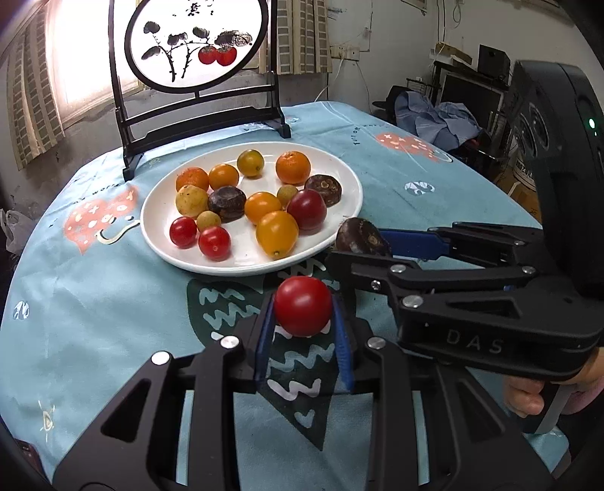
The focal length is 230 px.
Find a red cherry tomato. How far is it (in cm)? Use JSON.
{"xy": [303, 311], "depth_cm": 10.4}
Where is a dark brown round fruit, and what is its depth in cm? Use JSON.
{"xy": [361, 237], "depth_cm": 13.4}
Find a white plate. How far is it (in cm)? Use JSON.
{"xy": [342, 178], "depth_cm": 28.4}
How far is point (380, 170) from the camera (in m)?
0.33
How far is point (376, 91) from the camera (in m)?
1.16
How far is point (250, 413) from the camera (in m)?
0.12
